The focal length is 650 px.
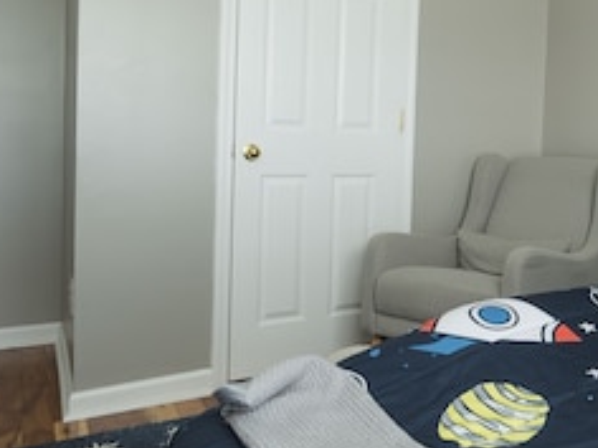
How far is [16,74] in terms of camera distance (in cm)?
354

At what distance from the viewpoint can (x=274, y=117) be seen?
9.43 ft

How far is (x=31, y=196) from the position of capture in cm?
365

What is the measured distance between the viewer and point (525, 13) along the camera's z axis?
10.4ft

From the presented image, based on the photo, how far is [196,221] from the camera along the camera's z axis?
2824 millimetres

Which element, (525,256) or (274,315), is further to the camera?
(274,315)

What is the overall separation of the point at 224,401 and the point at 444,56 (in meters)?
2.36

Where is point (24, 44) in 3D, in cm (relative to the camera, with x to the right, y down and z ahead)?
(-122, -88, 353)

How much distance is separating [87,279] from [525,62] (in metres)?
2.22

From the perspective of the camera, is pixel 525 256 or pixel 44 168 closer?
pixel 525 256

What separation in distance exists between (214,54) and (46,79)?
1.19 m

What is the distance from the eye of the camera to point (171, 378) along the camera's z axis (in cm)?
287

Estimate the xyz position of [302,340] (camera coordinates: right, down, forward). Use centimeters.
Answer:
(6, 51, 305)

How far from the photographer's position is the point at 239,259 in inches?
115

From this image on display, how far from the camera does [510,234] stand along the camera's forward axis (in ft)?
9.47

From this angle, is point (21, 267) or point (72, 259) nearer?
point (72, 259)

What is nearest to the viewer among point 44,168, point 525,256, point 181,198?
point 525,256

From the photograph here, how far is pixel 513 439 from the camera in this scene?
97cm

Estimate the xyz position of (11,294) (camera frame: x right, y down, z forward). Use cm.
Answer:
(-128, 31, 369)

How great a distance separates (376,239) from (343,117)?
1.88 feet

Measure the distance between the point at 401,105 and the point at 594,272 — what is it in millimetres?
1192

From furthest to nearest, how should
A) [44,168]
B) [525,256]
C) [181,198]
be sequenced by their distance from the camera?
[44,168], [181,198], [525,256]

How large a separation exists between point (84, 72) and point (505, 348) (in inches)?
76.0
